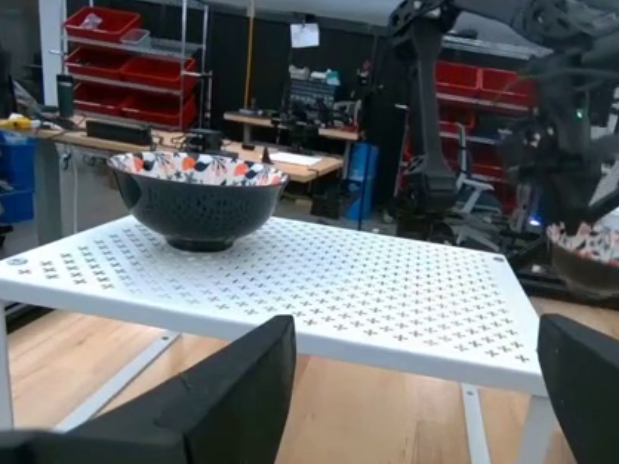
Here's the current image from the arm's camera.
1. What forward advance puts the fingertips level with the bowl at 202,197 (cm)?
18.9 cm.
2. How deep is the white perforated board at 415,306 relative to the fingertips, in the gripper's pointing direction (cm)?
16.8 cm.
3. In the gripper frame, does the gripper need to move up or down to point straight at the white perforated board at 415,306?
Down.
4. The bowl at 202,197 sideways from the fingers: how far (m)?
0.118 m to the left.
